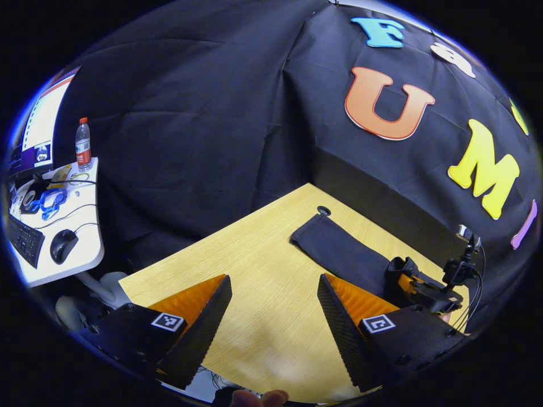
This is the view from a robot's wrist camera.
Please determine how far apart the spot at (216, 95) and the jeans at (338, 248) are. Roughly is fine.

692 millimetres

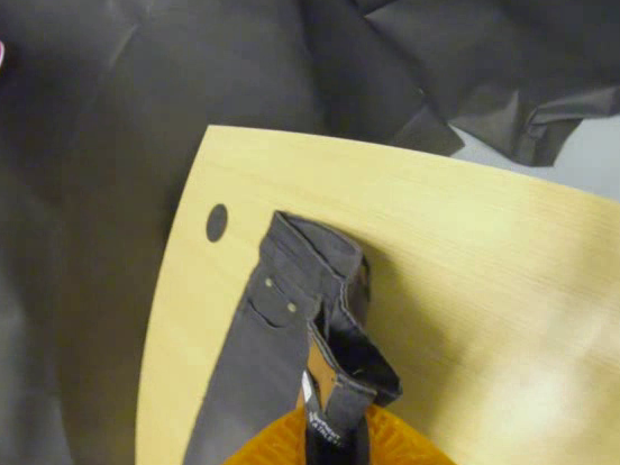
Please determine how far apart the spot at (556, 276) and the dark jeans at (274, 338) are. Roughly is fine.

264 millimetres

